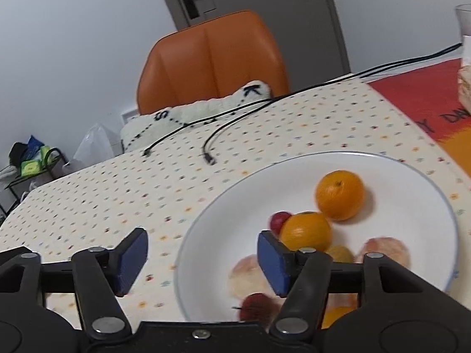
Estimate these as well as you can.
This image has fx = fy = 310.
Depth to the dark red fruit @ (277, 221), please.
I'd say 24.4 centimetres.
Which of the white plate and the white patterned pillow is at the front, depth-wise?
It's the white plate.
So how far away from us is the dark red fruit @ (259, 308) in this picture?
Approximately 17.9 centimetres.
